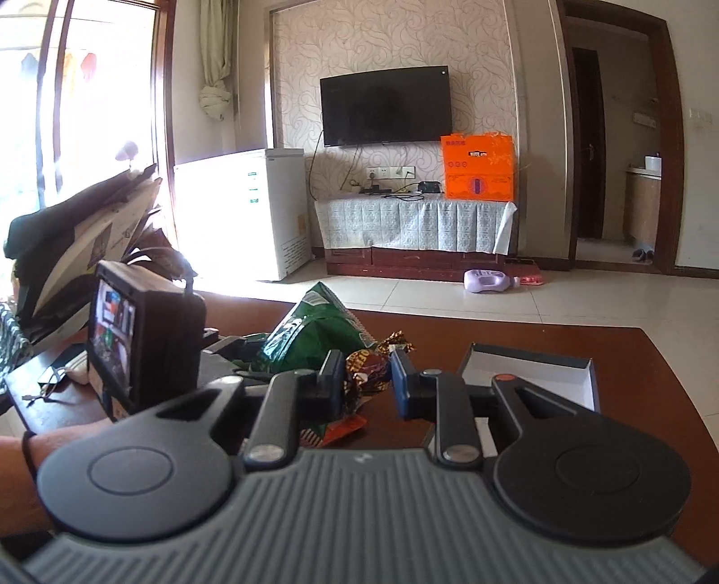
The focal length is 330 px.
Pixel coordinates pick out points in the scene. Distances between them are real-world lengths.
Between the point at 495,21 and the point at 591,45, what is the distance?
5.953 ft

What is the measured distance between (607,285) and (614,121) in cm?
221.8

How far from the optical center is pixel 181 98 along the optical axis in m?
2.15

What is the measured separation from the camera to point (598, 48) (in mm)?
2344

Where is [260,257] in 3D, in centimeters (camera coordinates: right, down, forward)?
(-69.5, -12.1, 218.6)

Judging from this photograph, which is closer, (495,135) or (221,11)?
(495,135)

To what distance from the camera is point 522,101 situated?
1.88 m

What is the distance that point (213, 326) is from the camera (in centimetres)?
61.0

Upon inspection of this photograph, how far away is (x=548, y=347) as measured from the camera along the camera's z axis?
1.547 ft

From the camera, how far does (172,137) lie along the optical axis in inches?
85.28

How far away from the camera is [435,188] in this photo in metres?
2.26

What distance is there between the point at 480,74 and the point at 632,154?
2.28m

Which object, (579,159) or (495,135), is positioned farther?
(579,159)

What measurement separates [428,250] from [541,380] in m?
1.70

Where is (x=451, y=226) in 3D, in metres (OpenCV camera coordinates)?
(0.516, -0.290, 1.927)

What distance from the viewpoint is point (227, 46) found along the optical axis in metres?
2.30
